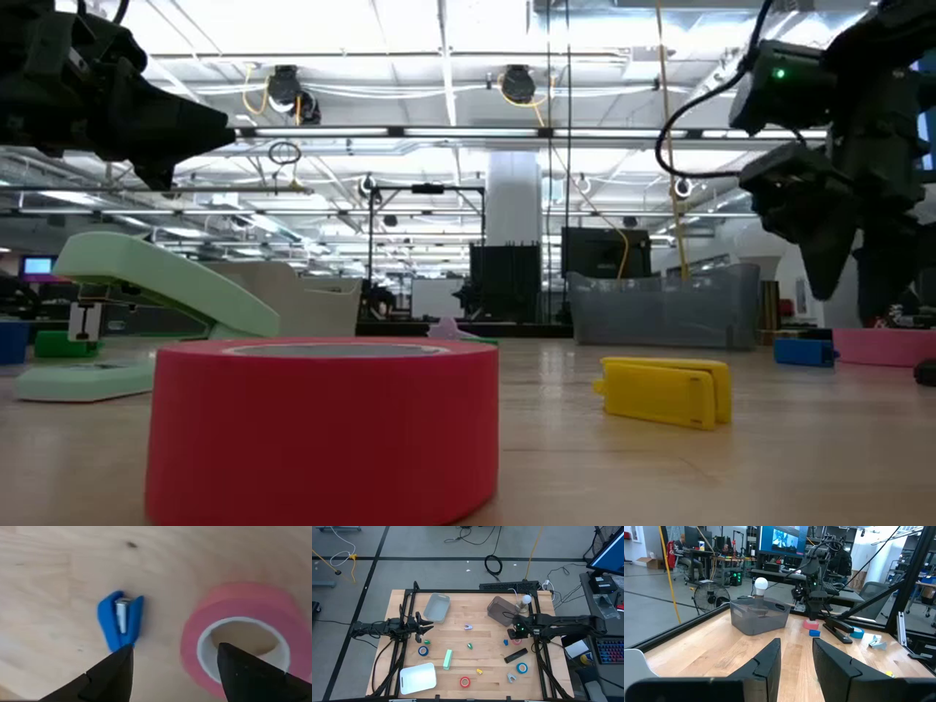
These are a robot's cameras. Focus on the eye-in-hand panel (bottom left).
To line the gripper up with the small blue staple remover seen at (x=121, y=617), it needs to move thirty millimetres left.
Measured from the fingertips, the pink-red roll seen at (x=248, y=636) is forty-nine millimetres away.
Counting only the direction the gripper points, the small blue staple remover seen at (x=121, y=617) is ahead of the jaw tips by thirty-seven millimetres.
